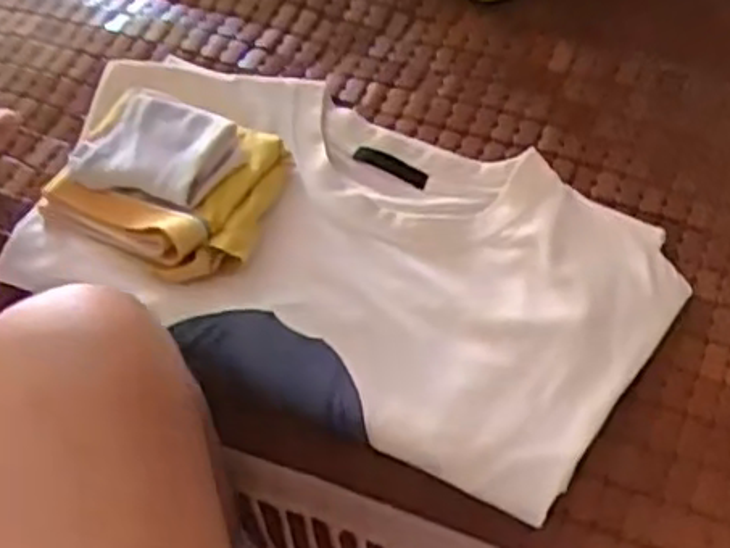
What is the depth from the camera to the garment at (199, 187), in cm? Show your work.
Edges: (78, 142), (260, 232)
True size parallel to the image plane ≈ 13.7 cm
Size in pixels = sqrt((260 - 78)^2 + (232 - 142)^2) = 203 px
Focal length ≈ 1020 px
Distance from the camera = focal length * true size / size in pixels = 1020 * 13.7 / 203 = 68.8 cm
